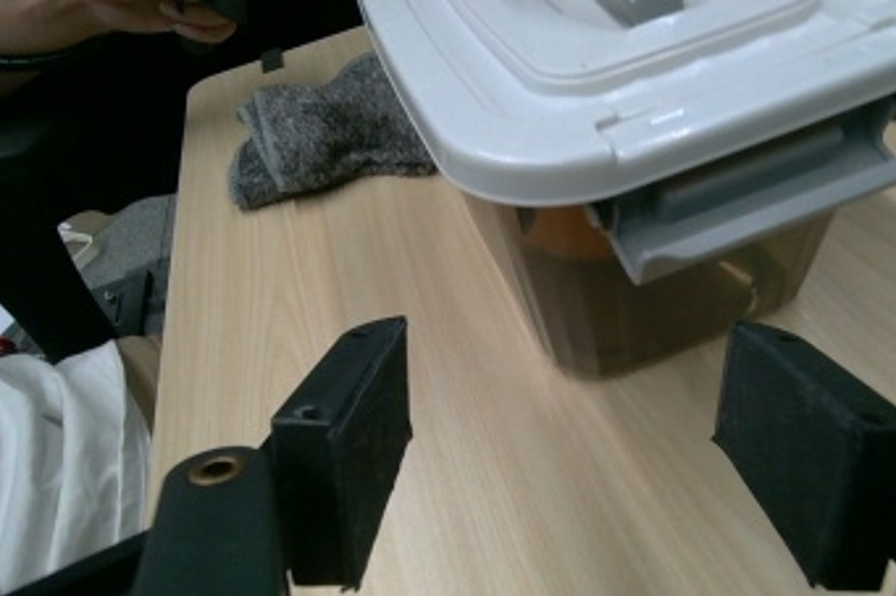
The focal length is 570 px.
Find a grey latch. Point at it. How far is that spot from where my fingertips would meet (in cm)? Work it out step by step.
Where the fingertips would meet: pixel (554, 348), depth ≈ 11.2 cm
Grey latch: pixel (763, 198), depth ≈ 16.1 cm
Ahead = object depth - fingertip depth = 16.1 - 11.2 = 4.9 cm
Right of the fingertips ≈ 6.3 cm
Down from the fingertips ≈ -4.0 cm
Distance = √(ahead² + right² + down²) = √(4.9² + 6.3² + (-4.0)²) = 8.9 cm
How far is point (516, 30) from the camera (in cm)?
19.6
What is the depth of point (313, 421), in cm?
6.8
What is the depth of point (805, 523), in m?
0.077
